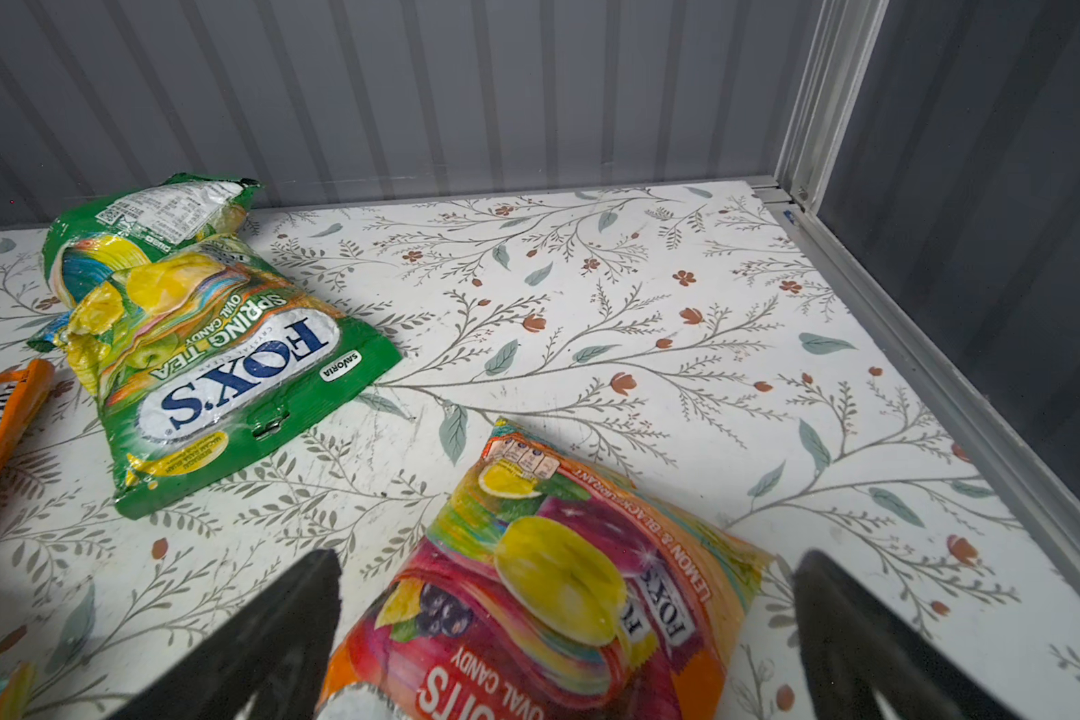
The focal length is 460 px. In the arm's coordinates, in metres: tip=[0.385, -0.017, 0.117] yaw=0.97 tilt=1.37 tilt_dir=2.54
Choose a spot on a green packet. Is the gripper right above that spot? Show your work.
Green packet: pixel (209, 357)
Spot straight below the gripper: (574, 695)
Gap right in the image ≈ -0.191 m
Gap up in the image ≈ 0.131 m
Image right, in the arm's axes = (cos(yaw), sin(yaw)) = (cos(0.97), sin(0.97)) = (0.565, 0.825)
Image up, in the arm's axes = (-sin(yaw), cos(yaw)) = (-0.825, 0.565)
Move = gap right · image right + gap up · image up = -0.191 · (0.565, 0.825) + 0.131 · (-0.825, 0.565) = (-0.216, -0.084) m
Goal = tip + move = (0.385, -0.017) + (-0.216, -0.084) = (0.169, -0.101) m
Distance to move = √((-0.216)² + (-0.084)²) = 0.232 m
Lined up (within 0.02 m)? 0.232 ≥ 0.02, so no
